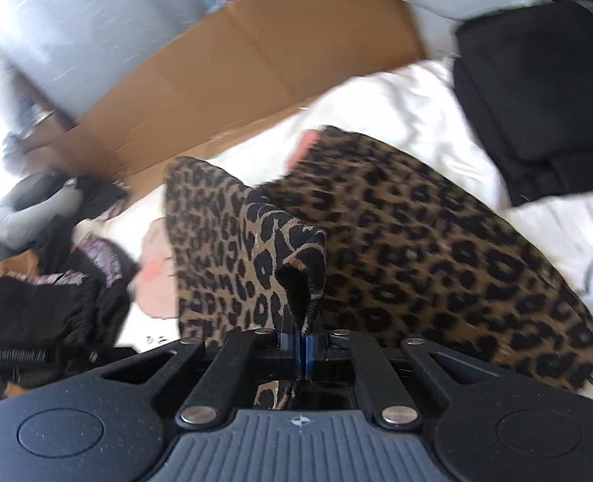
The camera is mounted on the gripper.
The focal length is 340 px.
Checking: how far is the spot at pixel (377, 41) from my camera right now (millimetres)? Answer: 433 mm.
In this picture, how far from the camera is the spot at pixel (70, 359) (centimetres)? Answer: 45.6 cm.
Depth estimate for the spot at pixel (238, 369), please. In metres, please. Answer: 0.074 m.
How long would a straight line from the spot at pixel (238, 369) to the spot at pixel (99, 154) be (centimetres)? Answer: 89.4 cm.
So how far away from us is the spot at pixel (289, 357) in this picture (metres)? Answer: 0.094 m.
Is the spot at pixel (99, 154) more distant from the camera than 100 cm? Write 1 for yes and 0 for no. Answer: 0
